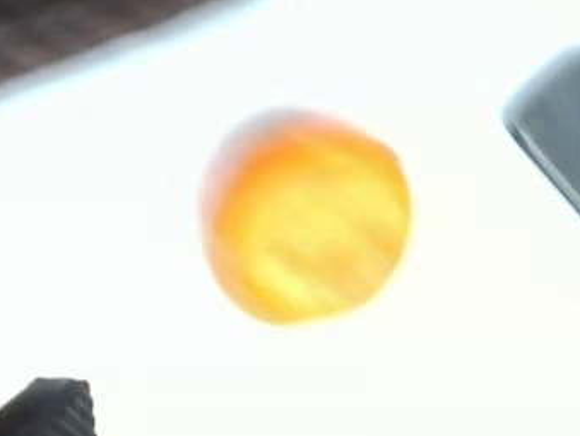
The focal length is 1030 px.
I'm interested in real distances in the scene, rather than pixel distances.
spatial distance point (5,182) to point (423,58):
15.0 cm
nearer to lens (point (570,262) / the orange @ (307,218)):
the orange @ (307,218)
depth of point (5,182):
34.5 cm
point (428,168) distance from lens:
38.1 cm
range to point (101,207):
35.3 cm
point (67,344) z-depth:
35.7 cm
